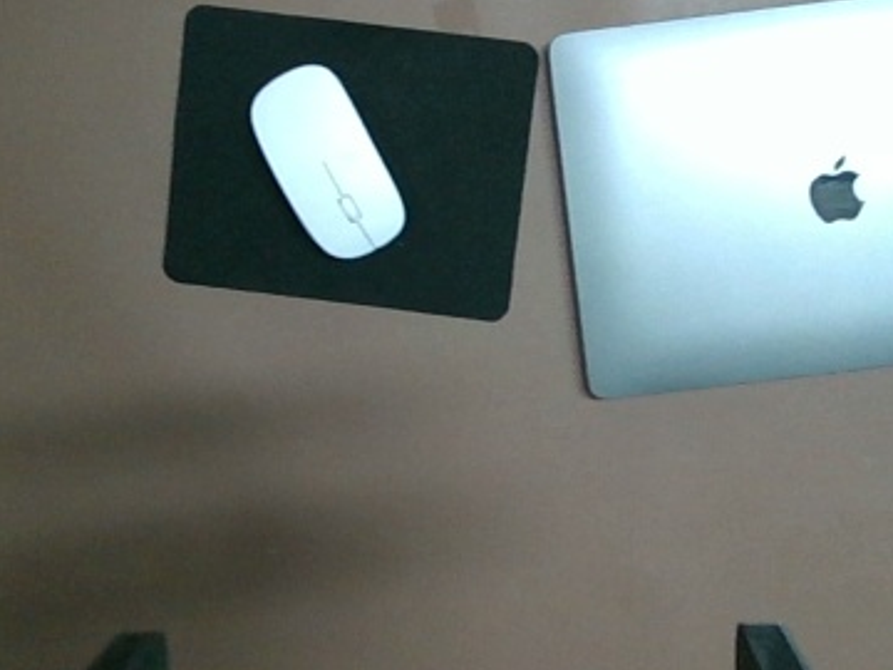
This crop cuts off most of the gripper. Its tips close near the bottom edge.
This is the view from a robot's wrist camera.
The gripper needs to line up with the silver-grey laptop located at [827, 187]; what side-to-side move does that take? No need to be exact. right by 19 centimetres
Estimate how much forward motion is left before the fingertips draw level with the silver-grey laptop located at [827, 187]. No need to be exact. 39 centimetres
